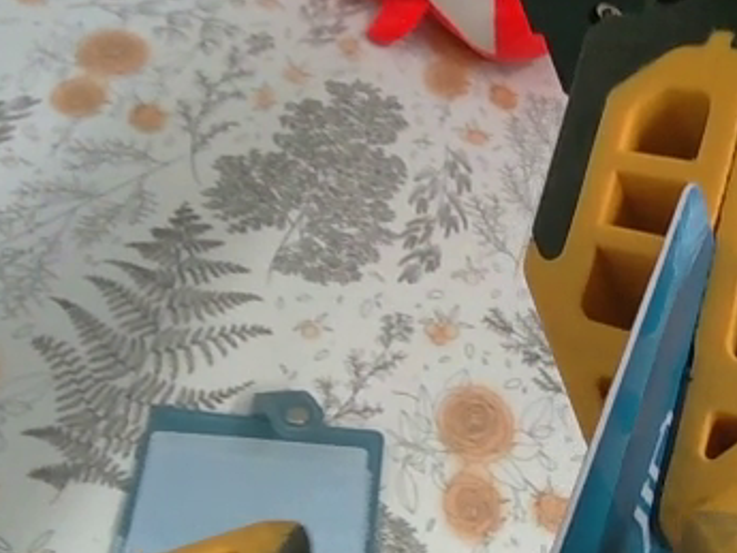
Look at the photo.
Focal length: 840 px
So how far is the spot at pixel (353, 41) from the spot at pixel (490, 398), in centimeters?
26.3 centimetres
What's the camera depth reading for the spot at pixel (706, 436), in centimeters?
9.9 centimetres
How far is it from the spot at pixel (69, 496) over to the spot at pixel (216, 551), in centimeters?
30.8 centimetres
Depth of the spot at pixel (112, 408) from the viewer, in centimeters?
39.1 centimetres
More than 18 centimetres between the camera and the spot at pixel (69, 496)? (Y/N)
Y
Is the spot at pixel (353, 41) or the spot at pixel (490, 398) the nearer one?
the spot at pixel (490, 398)
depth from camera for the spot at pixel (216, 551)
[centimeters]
8.6 centimetres
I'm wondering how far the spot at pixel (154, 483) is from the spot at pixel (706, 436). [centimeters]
30.4 centimetres
